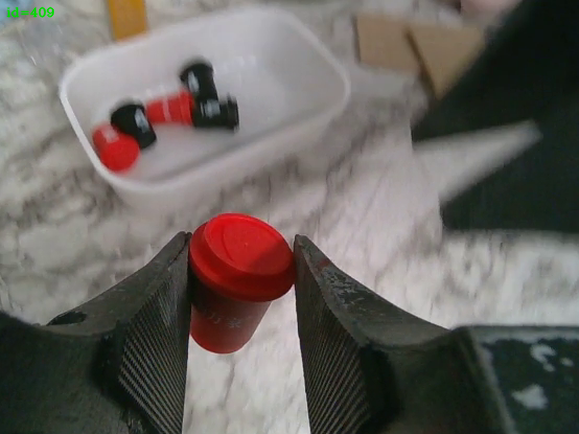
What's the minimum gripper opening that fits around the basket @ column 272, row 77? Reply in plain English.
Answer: 0.165 m wide.
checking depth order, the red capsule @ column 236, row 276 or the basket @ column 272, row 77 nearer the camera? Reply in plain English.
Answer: The red capsule sits closer.
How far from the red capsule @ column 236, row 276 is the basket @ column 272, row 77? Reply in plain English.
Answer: That's roughly 0.375 m.
